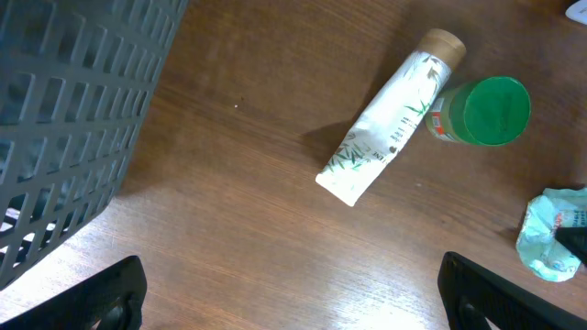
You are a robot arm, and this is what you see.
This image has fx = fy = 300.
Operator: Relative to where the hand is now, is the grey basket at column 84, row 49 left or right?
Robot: left
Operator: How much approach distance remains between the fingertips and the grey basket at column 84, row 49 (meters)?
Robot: 0.119
